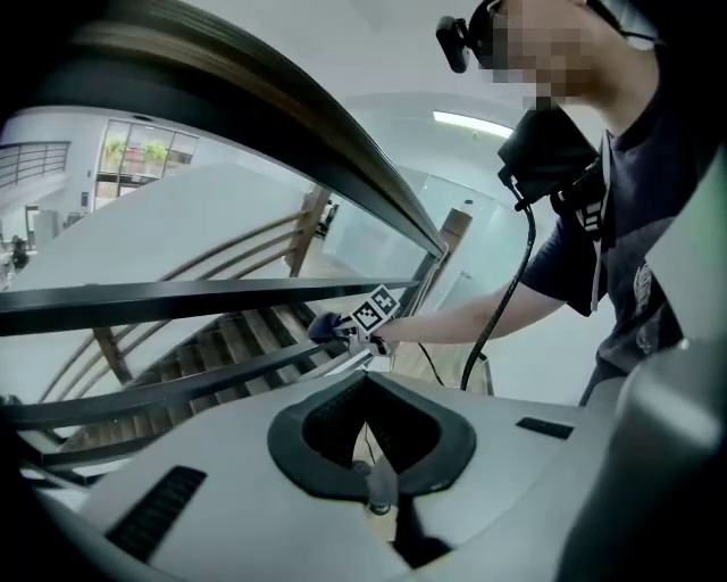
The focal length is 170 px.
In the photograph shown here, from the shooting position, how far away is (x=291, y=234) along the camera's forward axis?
1.666 m

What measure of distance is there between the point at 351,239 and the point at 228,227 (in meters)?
2.521

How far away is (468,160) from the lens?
7.038ft

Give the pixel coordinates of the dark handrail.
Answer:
(329,165)

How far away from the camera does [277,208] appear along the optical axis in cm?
143.8

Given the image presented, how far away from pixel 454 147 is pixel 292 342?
142.21 inches

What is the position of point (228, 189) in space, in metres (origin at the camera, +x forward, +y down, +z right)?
(1.034, -0.800, -1.077)

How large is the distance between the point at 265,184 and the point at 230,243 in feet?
1.962

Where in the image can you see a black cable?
(504, 301)

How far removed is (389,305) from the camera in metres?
0.358

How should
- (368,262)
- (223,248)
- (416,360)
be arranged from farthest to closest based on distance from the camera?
1. (368,262)
2. (416,360)
3. (223,248)

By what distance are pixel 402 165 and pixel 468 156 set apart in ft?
3.814

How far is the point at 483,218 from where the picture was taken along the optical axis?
225.0 cm

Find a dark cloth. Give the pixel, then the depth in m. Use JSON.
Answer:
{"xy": [323, 329], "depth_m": 0.430}

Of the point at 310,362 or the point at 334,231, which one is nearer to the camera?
the point at 310,362

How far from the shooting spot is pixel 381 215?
0.286 metres

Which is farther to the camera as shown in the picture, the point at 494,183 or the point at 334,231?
the point at 334,231

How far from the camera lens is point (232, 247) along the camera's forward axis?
1.280 meters

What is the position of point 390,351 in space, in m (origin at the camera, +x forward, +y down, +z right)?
(0.400, 0.151, 0.062)

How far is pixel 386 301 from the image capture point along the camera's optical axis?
1.182ft
